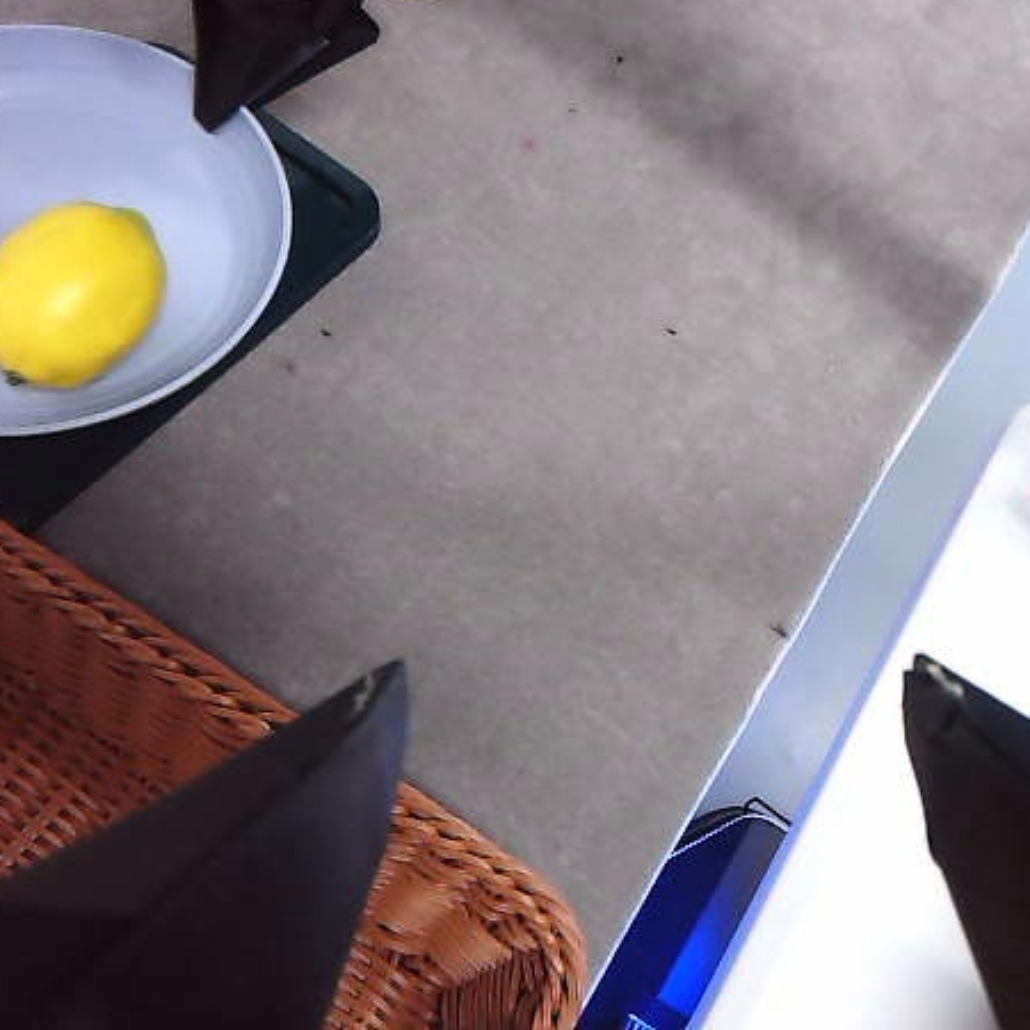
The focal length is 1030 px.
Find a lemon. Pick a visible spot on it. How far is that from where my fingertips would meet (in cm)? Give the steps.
Where the fingertips would meet: at (658, 692), depth ≈ 13.3 cm
Lemon: at (71, 288), depth ≈ 41.7 cm
Forward = object depth - fingertip depth = 41.7 - 13.3 = 28.4 cm
Right of the fingertips ≈ -23.5 cm
Down from the fingertips ≈ -10.5 cm
Straight-line distance = √(forward² + right² + down²) = √(28.4² + (-23.5)² + (-10.5)²) = 38.3 cm
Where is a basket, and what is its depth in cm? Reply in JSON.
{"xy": [65, 711], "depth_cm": 37.9}
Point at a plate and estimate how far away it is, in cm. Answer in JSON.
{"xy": [39, 117], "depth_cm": 49.8}
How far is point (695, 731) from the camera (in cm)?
43.9
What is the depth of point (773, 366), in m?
0.54
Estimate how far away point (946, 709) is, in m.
0.12
